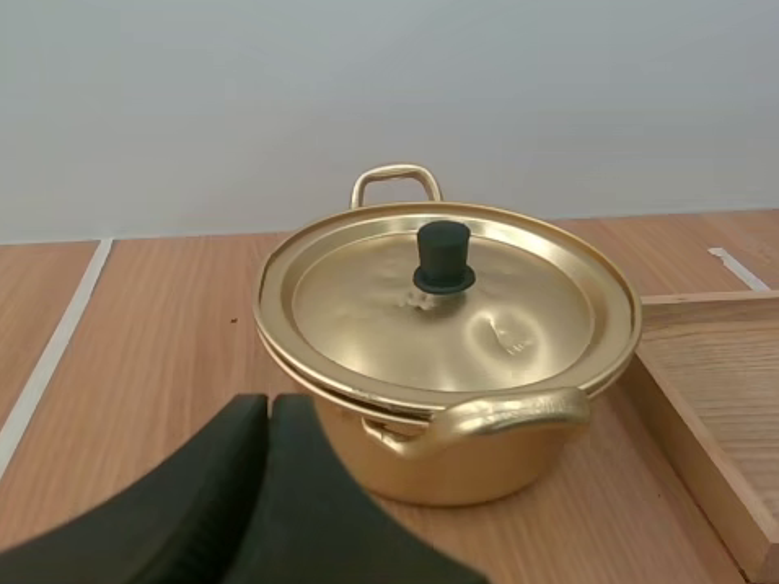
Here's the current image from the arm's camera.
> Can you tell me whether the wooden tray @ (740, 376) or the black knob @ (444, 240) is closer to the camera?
black knob
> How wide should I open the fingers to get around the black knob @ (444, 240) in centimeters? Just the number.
2
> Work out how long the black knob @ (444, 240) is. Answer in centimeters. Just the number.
3
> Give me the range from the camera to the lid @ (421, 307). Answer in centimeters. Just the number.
27
